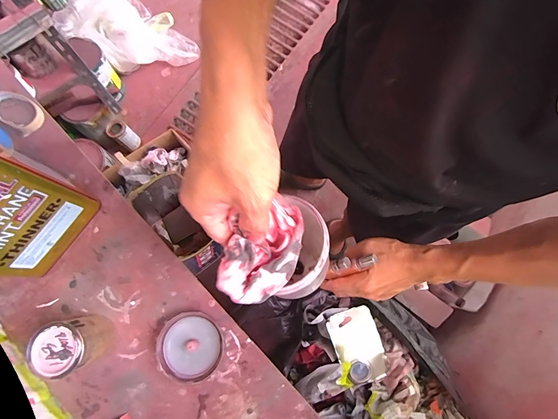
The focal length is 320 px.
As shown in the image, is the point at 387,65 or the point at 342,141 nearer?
the point at 387,65

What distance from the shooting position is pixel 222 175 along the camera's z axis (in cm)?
22.0

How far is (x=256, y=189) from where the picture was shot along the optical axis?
0.23 metres

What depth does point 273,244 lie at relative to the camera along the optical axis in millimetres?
307

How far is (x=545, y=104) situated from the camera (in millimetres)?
215

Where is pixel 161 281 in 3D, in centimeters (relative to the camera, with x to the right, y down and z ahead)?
(-20.5, 12.5, 56.3)

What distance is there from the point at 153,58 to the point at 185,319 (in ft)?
3.84

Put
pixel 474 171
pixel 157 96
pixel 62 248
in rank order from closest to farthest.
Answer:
pixel 474 171
pixel 62 248
pixel 157 96

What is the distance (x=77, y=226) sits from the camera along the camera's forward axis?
564 millimetres

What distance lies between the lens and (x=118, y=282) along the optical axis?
0.56 m

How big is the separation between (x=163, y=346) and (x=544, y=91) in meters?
0.55

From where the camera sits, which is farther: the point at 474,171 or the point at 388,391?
the point at 388,391

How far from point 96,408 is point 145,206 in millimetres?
380

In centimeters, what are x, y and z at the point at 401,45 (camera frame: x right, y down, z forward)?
(9.0, -12.1, 23.8)

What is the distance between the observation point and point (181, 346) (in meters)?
0.52

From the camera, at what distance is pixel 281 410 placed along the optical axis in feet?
1.71

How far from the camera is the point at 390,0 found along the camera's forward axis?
22.9 cm

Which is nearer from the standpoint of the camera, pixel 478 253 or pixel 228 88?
pixel 228 88

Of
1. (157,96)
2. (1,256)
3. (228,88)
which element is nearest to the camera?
(228,88)

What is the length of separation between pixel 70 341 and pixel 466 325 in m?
1.10

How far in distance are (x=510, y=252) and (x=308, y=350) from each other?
494mm

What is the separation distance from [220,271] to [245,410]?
37.5 centimetres

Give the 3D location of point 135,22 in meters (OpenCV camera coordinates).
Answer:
(-0.591, -0.768, 1.335)
